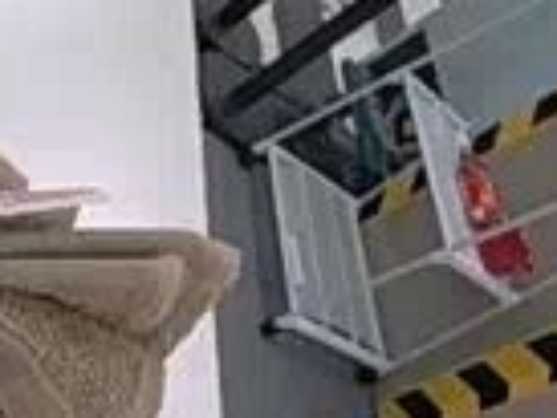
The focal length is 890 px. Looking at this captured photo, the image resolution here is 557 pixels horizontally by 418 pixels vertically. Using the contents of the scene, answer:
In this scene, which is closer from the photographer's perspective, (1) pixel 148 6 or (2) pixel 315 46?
(1) pixel 148 6

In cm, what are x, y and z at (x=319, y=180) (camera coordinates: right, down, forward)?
(11.1, -7.5, 248.0)

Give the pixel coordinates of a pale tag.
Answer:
[34, 209]

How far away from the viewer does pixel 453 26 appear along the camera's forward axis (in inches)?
105.79

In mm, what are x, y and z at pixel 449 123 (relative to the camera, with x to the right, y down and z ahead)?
(427, -210, 2253)

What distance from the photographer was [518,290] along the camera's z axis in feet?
6.974

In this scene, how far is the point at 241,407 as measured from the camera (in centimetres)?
187.5

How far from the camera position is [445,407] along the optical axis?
7.186 feet

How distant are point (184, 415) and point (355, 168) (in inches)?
90.95

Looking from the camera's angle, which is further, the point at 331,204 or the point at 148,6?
the point at 331,204

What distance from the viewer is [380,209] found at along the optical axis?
2.568 m

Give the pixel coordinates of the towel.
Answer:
[71, 351]

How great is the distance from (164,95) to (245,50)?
2049 millimetres

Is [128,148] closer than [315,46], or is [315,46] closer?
[128,148]

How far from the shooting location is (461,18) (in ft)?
8.774

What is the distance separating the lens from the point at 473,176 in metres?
2.083

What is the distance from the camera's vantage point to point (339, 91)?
3.016 metres

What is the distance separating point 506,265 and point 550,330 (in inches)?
8.35

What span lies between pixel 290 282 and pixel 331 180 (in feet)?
1.869
